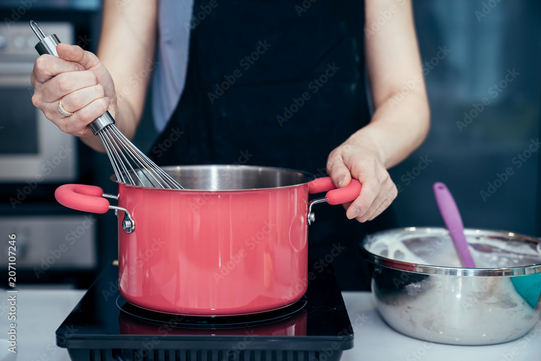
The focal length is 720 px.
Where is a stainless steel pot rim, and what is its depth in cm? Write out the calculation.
Position in the image: (228, 168)
Endpoints: (110, 177), (314, 176)
Span in the image = sqrt((314 - 110)**2 + (177 - 176)**2) = 204 px
Real span ~ 25.8 cm
Depth = focal length * real span / span in the image = 720 * 25.8 / 204 = 91.1 cm
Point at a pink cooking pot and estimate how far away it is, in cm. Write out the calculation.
Position in the image: (212, 236)
Endpoints: (59, 202), (357, 195)
Span in the image = sqrt((357 - 59)**2 + (202 - 195)**2) = 298 px
Real span ~ 31.0 cm
Depth = focal length * real span / span in the image = 720 * 31.0 / 298 = 74.9 cm
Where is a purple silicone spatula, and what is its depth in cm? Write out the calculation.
Position in the image: (453, 222)
Endpoints: (437, 182), (470, 267)
Span in the image = sqrt((470 - 437)**2 + (267 - 182)**2) = 91 px
Real span ~ 12.2 cm
Depth = focal length * real span / span in the image = 720 * 12.2 / 91 = 96.5 cm
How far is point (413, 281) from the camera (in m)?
0.821
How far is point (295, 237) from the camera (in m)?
0.777
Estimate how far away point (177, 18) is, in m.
1.231
